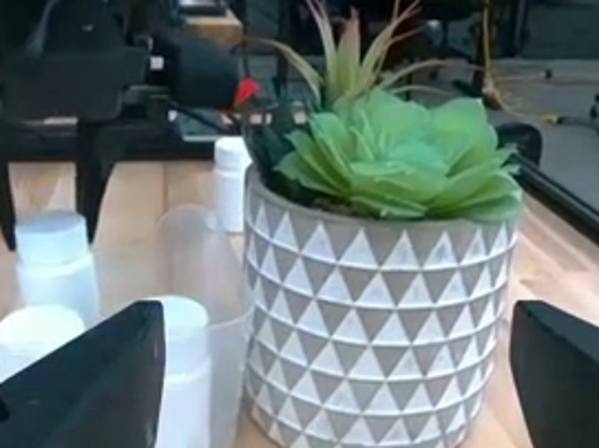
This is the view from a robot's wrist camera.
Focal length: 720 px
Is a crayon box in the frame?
no

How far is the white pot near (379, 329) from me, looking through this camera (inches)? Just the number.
12.1

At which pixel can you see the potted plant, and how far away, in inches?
(396, 140), 12.3 inches

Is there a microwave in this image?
no

